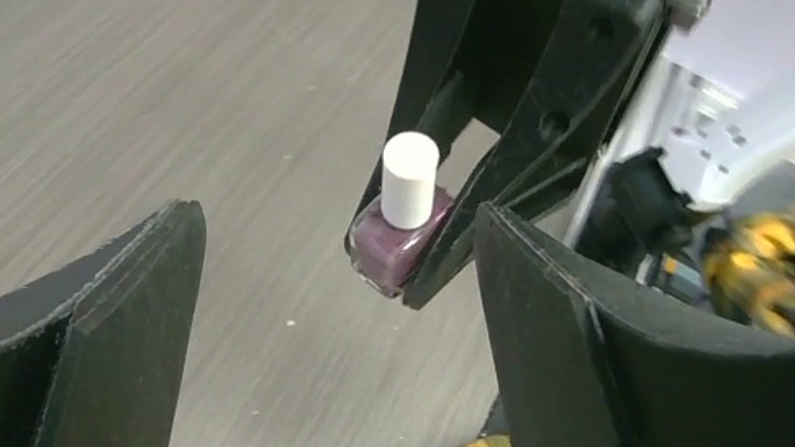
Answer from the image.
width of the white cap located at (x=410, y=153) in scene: 1.5 centimeters
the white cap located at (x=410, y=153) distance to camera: 18.4 centimeters
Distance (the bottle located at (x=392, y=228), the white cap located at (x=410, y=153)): 3.4 centimeters
